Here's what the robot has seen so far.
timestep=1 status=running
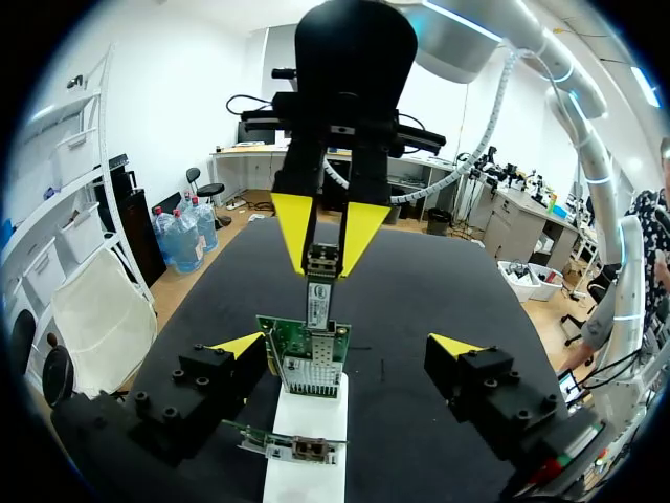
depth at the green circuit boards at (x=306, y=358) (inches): 6
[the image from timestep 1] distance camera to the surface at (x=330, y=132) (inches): 5
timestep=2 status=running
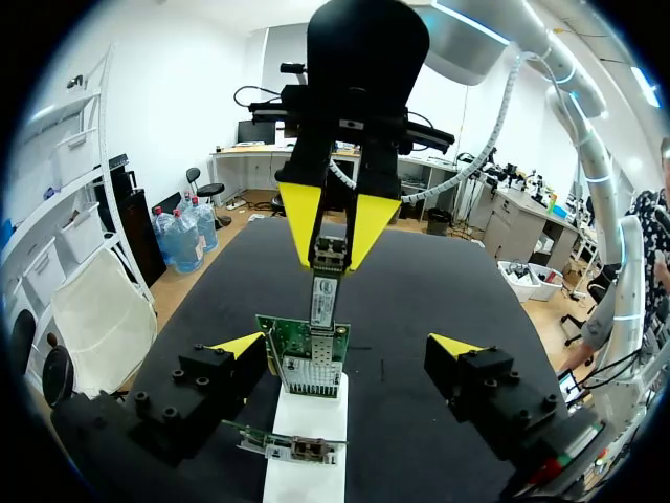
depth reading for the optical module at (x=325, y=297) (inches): 4
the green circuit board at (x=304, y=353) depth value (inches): 6
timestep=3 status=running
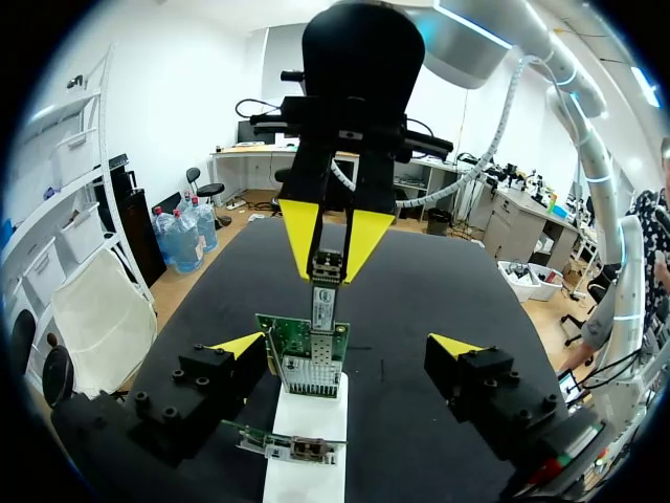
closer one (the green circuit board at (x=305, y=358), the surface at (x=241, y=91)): green circuit board at (x=305, y=358)
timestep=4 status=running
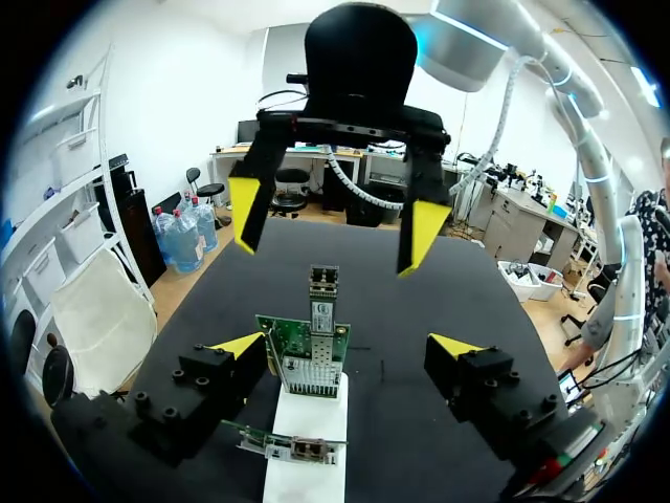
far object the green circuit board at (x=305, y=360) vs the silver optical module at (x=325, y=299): green circuit board
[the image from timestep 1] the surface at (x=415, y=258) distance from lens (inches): 19
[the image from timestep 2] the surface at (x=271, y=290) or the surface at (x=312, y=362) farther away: surface at (x=271, y=290)
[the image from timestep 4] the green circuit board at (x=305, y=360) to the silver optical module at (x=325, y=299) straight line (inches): 3
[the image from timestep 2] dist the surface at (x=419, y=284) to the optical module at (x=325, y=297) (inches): 13
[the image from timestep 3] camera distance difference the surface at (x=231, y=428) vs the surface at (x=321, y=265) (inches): 2
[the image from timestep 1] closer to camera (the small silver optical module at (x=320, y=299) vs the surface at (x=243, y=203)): small silver optical module at (x=320, y=299)
